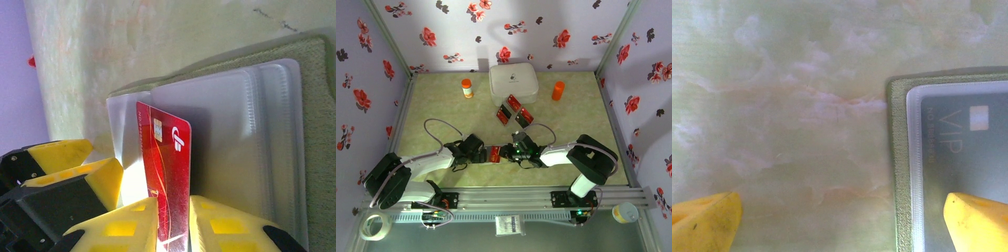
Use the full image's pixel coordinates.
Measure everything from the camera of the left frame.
Operator: Estimate the straight-line distance from the gripper tips to the open card holder located at column 236, row 131. No need to be exact.
Robot: 4 cm
Operator: How far does the red credit card located at column 166, row 179 lie from the point of view of this shot? No need to be exact.
Robot: 10 cm
